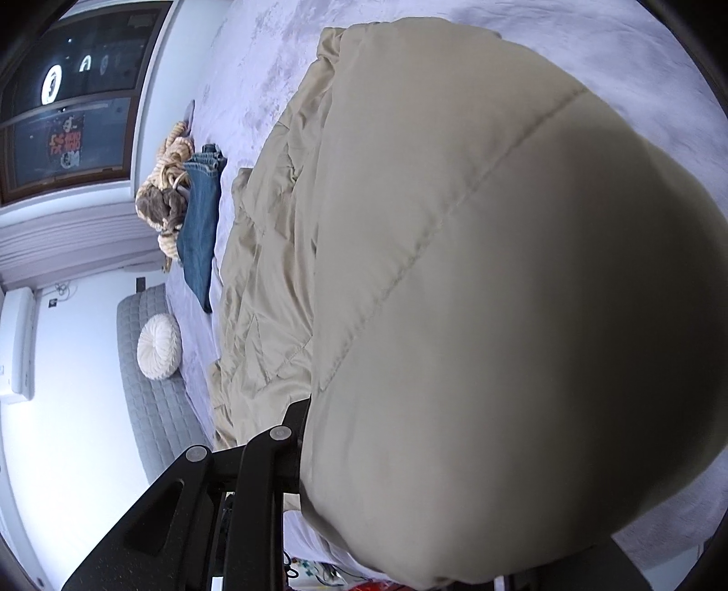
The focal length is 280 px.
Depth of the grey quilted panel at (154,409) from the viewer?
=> about 4.0 feet
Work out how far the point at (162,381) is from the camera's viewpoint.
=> about 4.3 feet
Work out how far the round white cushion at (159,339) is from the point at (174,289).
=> about 1.0 feet
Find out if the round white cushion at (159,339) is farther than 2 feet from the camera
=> yes
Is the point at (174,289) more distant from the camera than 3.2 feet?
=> yes
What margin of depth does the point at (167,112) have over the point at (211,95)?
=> about 1.4 feet
